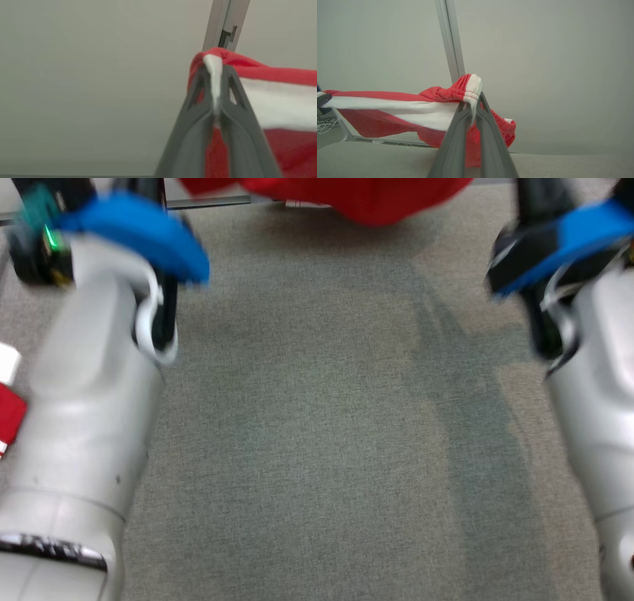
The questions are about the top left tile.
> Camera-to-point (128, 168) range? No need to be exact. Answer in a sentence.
In this image, the depth of point (128, 168) is roughly 66 cm.
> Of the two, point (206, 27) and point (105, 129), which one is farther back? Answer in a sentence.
Of point (206, 27) and point (105, 129), the one farther from the camera is point (105, 129).
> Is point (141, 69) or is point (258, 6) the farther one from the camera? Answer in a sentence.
Comparing point (141, 69) with point (258, 6), the object at greater depth is point (141, 69).
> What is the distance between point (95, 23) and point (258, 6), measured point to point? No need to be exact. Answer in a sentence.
As the crow flies, point (95, 23) to point (258, 6) is 29 cm.
